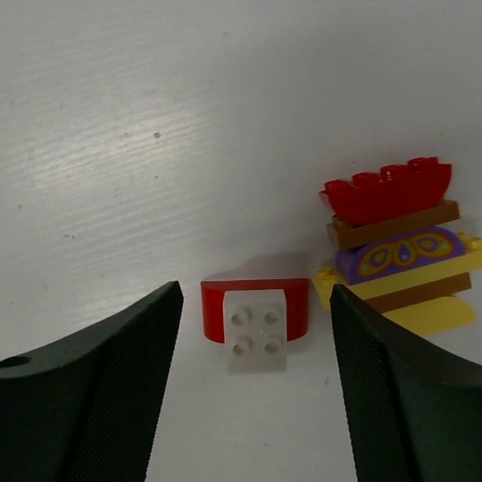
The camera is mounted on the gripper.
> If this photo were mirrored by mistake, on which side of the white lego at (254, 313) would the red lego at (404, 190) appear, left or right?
left
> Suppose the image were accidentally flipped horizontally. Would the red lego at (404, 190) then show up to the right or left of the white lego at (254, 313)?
left
